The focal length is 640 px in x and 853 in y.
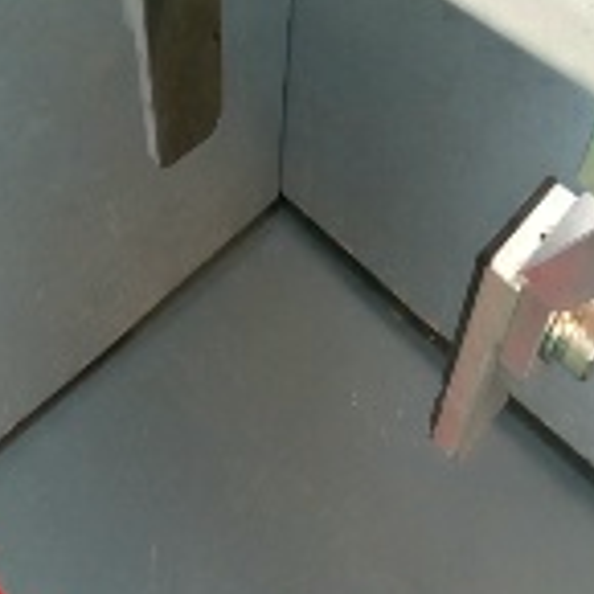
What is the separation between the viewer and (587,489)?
12.71 inches

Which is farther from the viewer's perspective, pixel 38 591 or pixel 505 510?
pixel 505 510

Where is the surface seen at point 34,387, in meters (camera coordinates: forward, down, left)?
(0.328, 0.035, 0.138)

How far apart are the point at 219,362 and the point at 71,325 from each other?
8.1 cm

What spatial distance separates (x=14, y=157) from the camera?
1.068ft

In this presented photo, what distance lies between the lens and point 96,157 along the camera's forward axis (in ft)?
1.15

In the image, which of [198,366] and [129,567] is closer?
[129,567]

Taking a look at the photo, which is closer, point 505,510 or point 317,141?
point 505,510

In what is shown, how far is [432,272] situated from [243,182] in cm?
12.3

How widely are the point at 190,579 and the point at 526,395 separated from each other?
7.30 inches

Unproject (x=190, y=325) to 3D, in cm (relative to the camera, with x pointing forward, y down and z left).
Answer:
(37.0, 1.3, 6.2)

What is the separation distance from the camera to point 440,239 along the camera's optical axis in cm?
35.5

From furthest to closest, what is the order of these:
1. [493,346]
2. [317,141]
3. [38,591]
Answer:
[317,141] > [38,591] > [493,346]

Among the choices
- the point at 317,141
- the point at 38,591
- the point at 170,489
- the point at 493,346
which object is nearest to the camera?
the point at 493,346

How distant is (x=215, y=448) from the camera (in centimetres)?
32.7

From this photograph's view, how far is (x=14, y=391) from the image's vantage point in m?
0.32

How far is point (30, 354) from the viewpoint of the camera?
1.073ft

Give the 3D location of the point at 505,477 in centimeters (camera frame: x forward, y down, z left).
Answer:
(32.5, 6.9, -10.6)

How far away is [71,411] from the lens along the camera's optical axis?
13.21 inches

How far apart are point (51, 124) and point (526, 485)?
28.1cm

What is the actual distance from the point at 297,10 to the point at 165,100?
27.9cm

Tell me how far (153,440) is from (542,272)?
0.841ft

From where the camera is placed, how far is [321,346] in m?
0.37
